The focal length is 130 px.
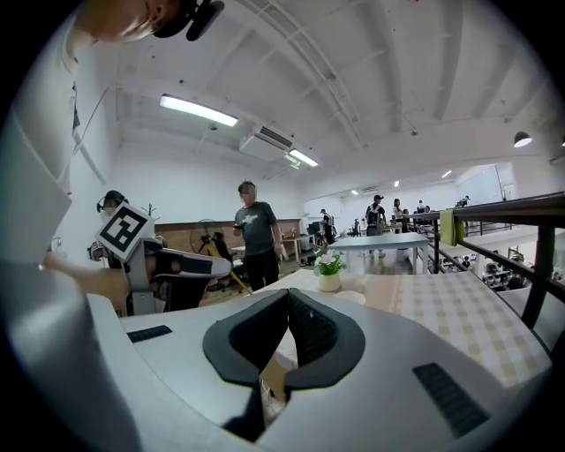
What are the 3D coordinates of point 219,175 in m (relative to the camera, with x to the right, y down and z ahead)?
(-1.674, -1.266, 3.023)

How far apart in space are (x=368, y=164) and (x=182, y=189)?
5159 millimetres

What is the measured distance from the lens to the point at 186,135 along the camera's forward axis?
216.4 centimetres

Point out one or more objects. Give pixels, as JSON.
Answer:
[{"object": "cup", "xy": [349, 297]}]

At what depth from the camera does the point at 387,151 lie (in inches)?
123.55

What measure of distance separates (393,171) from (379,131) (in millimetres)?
1263

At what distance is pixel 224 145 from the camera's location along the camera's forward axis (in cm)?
276.8

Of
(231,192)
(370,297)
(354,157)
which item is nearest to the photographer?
(370,297)

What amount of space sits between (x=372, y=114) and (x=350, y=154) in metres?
1.663

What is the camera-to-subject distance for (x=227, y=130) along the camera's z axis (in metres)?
2.347

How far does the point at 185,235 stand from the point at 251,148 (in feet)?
7.452

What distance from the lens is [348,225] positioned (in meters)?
5.999

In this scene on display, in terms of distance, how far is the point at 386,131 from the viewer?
2832mm

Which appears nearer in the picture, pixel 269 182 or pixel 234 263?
pixel 234 263

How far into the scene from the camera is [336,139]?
3.338 m

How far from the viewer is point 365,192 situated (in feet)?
17.012

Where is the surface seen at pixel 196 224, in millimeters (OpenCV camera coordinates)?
(-1770, -19, 2341)

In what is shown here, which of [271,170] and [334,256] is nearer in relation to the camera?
[334,256]
